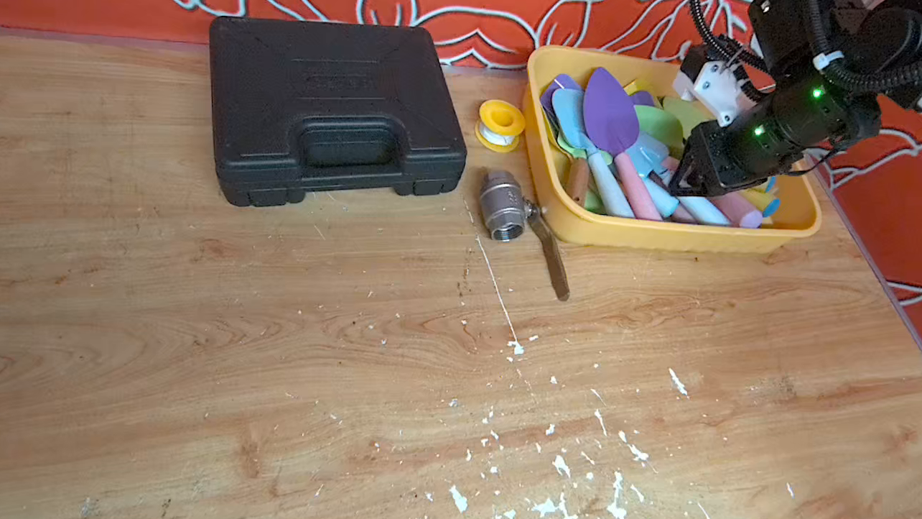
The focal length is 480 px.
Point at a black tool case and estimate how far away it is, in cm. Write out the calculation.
Pixel: (332, 110)
Edges: (212, 112), (451, 104)
Size in the image = √((451 - 212)² + (112 - 104)²) = 239 px
True size ≈ 22.8 cm
Distance = focal length · true size / size in the image = 480 · 22.8 / 239 = 45.8 cm
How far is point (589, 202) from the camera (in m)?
0.57
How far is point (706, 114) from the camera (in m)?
0.66
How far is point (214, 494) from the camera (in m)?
0.35
